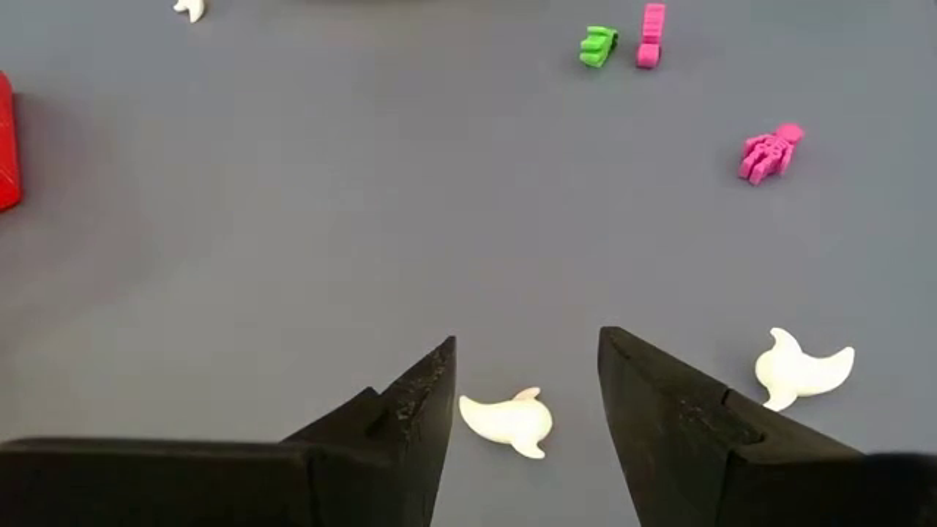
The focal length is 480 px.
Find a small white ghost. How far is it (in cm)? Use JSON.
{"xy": [510, 419], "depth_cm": 15.0}
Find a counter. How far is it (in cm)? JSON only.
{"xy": [366, 205], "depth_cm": 21.9}
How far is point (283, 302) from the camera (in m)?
0.19
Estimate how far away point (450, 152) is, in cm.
23.5
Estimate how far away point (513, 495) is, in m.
0.15
